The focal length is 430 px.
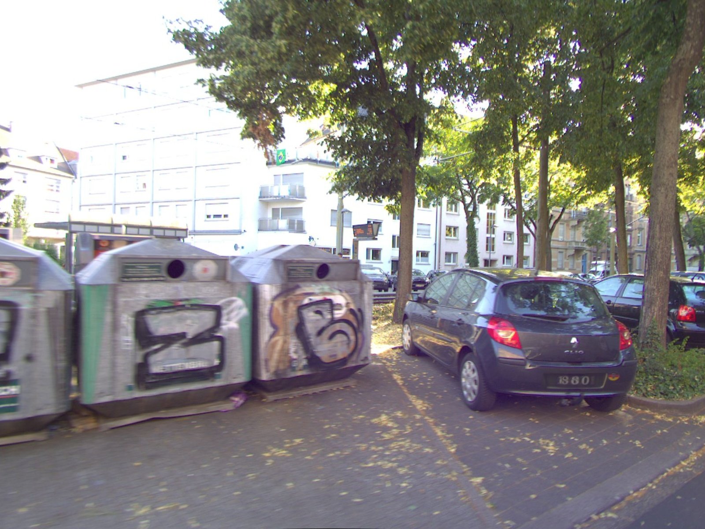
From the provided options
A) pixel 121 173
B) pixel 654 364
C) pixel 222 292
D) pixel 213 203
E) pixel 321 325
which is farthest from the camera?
pixel 121 173

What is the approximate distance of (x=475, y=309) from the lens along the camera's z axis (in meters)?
4.82

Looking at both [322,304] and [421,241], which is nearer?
[322,304]

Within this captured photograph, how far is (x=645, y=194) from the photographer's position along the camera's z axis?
646cm

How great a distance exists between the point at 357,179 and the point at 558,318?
19.7ft

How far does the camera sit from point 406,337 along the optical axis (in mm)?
7216

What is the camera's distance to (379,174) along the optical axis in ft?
31.7

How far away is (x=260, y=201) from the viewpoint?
39547 mm

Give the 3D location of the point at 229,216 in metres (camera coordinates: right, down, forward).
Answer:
(-10.64, -4.02, 37.13)

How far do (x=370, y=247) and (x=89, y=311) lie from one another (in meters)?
39.5

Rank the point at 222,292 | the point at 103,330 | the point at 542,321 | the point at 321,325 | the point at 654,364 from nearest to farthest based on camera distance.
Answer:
the point at 103,330
the point at 222,292
the point at 542,321
the point at 321,325
the point at 654,364

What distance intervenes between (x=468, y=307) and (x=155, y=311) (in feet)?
10.8

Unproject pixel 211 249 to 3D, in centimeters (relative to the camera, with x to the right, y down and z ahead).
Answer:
(-1247, -127, 3786)

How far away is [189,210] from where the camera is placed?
38.8 m

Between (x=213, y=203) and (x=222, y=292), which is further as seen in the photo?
(x=213, y=203)

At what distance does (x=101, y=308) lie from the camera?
3.52 meters

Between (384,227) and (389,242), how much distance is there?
161cm

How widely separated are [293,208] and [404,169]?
3067 cm

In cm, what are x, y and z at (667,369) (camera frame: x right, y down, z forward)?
(407, 131, 578)

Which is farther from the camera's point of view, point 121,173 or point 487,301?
point 121,173

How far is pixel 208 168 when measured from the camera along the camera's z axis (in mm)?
38066

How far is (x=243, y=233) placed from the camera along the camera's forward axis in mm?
37172

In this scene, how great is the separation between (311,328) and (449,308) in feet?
6.21
